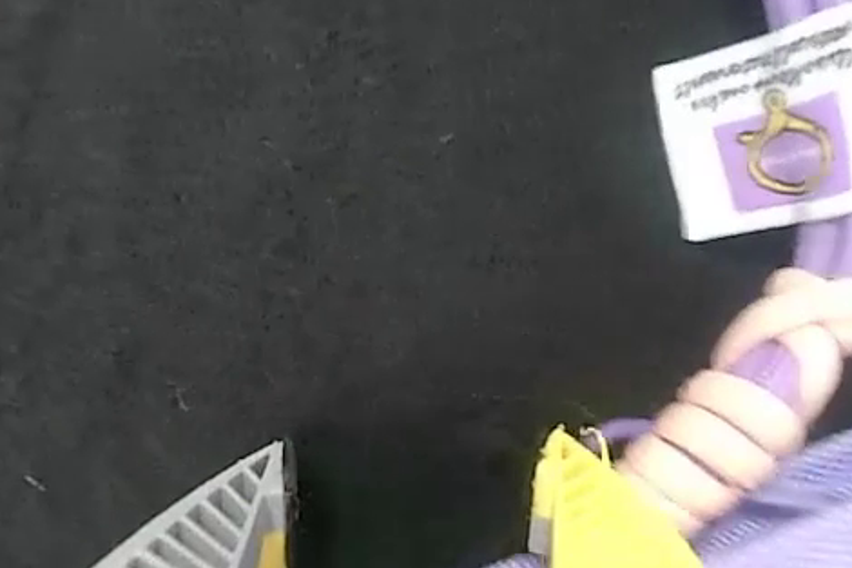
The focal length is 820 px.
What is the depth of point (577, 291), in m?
0.172
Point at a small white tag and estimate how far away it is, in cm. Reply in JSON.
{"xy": [774, 135], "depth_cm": 16.7}
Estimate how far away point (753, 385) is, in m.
0.152
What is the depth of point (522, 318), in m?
0.171
